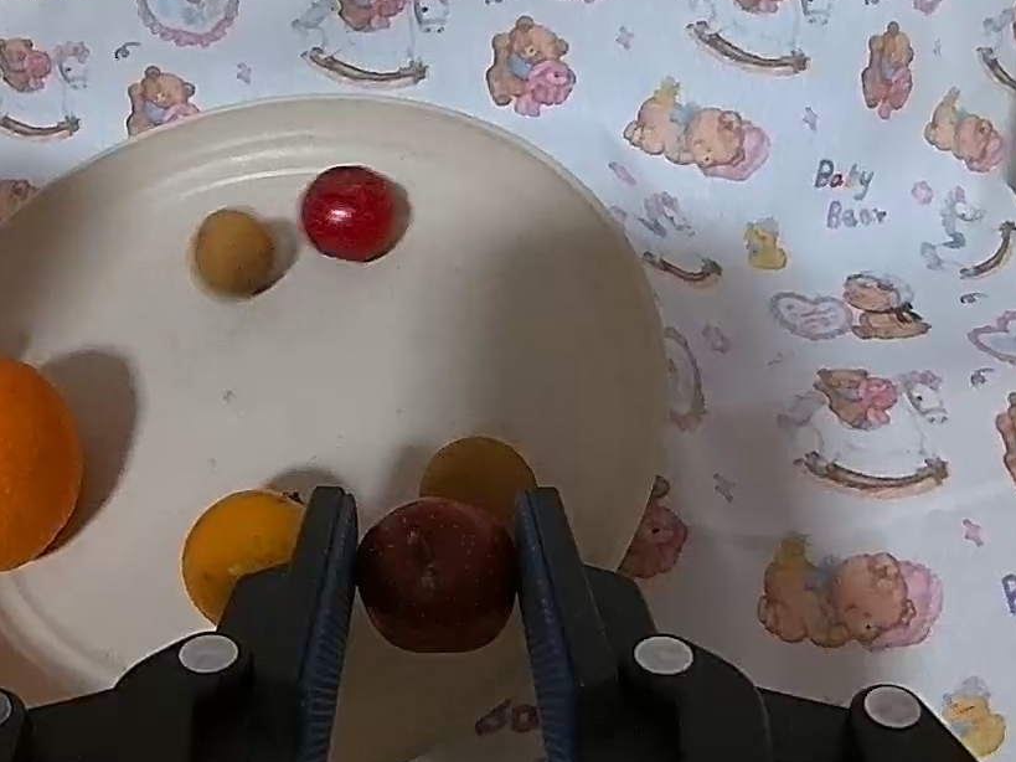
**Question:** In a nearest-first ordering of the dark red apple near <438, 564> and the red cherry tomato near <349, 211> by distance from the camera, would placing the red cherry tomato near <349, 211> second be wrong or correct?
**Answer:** correct

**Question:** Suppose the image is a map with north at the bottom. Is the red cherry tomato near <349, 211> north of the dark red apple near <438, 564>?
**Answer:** no

